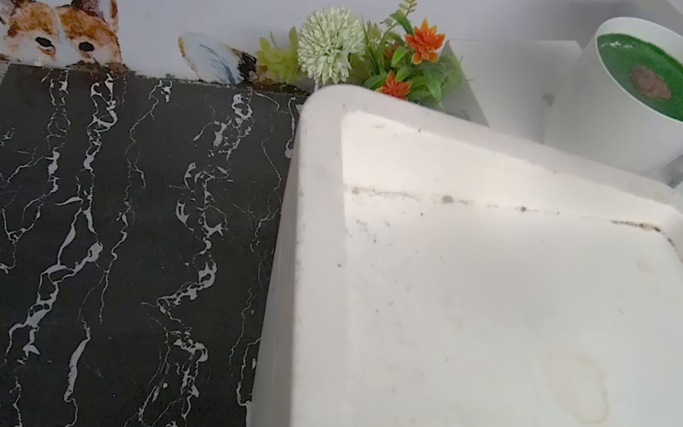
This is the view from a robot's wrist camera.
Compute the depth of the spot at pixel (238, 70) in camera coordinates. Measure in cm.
57.9cm
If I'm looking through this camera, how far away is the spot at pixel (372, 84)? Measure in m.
0.437m
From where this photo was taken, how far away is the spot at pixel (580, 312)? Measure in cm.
17.3cm
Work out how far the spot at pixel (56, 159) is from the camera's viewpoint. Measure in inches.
17.4in
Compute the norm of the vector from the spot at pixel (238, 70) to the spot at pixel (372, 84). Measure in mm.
222mm
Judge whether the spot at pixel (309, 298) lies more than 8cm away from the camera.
yes
